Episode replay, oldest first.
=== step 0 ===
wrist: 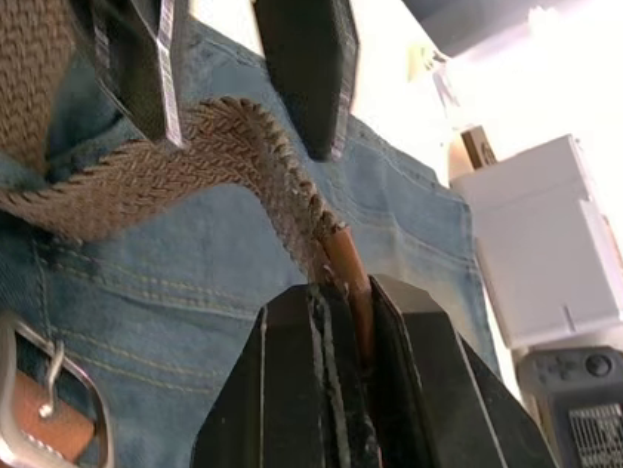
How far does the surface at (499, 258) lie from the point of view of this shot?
22.0 in.
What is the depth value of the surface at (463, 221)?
I'd say 21.5 in.
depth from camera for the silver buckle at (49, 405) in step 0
Estimated at 5.5 in.
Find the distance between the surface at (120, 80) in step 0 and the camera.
Depth: 4.2 in.
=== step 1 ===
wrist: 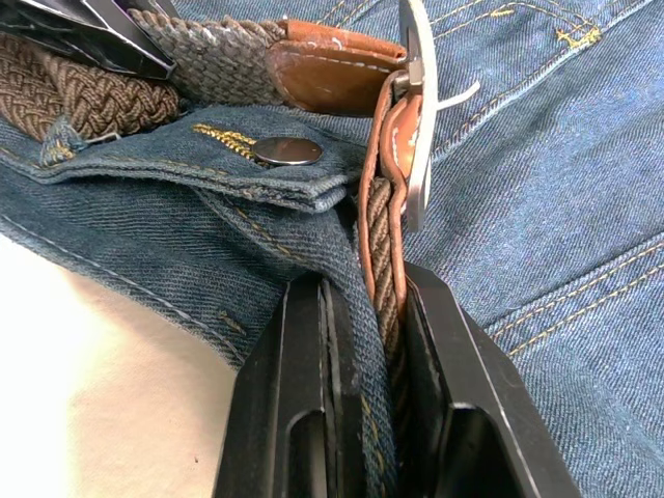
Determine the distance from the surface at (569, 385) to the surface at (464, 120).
Roughly 3.4 in in a straight line.
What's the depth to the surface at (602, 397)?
4.5 in, roughly.
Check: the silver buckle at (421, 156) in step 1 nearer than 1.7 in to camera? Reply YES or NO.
NO
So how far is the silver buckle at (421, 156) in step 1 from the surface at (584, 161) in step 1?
Close to 3.8 in.
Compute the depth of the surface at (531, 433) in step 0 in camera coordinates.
Estimated at 2.4 in.
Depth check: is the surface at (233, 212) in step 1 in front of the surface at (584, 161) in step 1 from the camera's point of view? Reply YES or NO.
YES
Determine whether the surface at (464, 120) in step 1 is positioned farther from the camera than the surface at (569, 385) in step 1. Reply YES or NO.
YES
